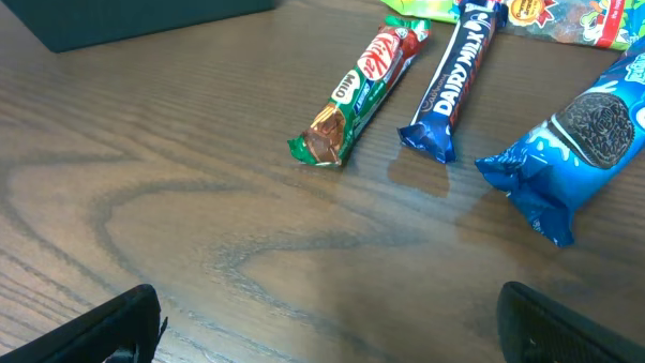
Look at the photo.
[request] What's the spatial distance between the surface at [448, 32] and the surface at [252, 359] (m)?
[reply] Close to 0.262 m.
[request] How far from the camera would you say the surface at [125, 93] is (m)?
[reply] The camera is 0.272 m from the surface at [125, 93].
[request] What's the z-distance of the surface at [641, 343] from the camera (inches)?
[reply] I'd say 6.1 in.
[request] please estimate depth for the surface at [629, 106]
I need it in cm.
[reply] I'd say 17.7 cm.
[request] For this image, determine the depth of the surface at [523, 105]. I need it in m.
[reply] The surface at [523, 105] sits about 0.228 m away.
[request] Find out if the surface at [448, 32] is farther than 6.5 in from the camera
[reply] Yep
